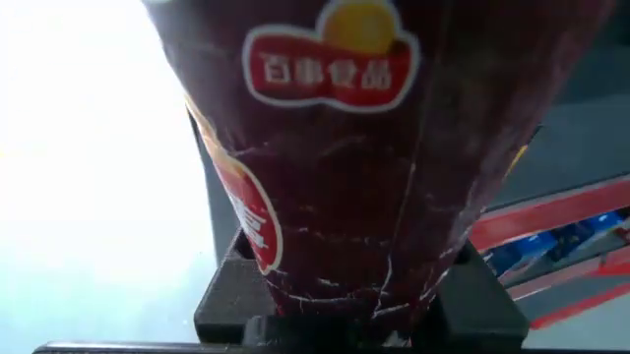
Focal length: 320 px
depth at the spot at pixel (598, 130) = 16.6 inches
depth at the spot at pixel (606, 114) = 17.7 inches
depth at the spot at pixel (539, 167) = 14.1 inches
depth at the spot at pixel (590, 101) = 18.5 inches
